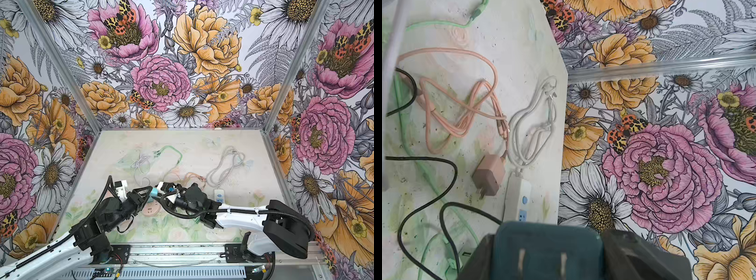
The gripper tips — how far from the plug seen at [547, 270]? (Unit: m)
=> approximately 0.019 meters
